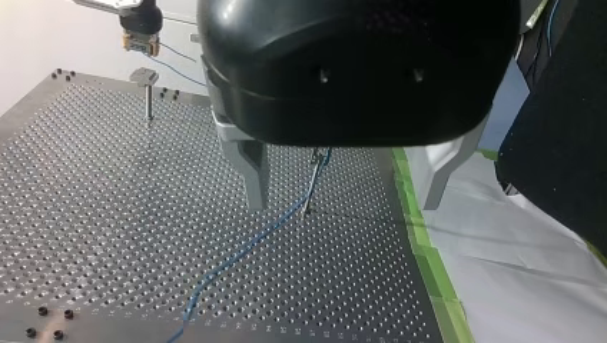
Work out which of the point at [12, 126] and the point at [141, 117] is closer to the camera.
Between the point at [12, 126] and the point at [141, 117], the one that comes first in depth is the point at [12, 126].
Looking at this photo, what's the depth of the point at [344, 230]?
Seen from the camera, the point at [344, 230] lies at a depth of 0.781 m.
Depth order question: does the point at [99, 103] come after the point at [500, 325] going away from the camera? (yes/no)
yes
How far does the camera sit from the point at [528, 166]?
The point at [528, 166] appears at a camera distance of 1.049 m.
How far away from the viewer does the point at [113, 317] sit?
The depth of the point at [113, 317] is 0.545 m.
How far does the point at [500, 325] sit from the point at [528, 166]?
Between the point at [528, 166] and the point at [500, 325], the distance is 0.507 m.
